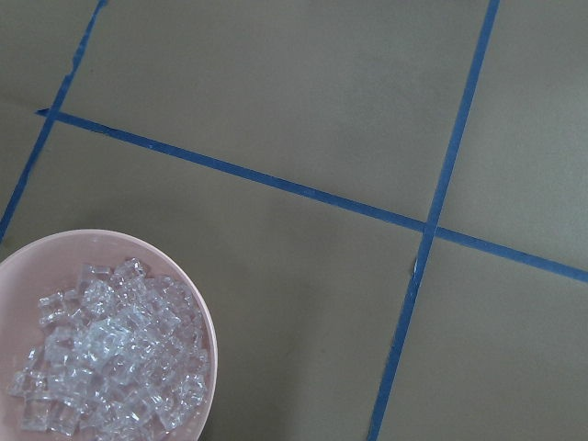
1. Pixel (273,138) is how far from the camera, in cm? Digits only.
43.0
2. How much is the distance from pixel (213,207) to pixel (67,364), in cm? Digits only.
18.6
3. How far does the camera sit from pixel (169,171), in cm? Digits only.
42.9
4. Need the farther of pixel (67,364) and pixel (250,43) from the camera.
pixel (250,43)
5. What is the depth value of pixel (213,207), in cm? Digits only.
42.1
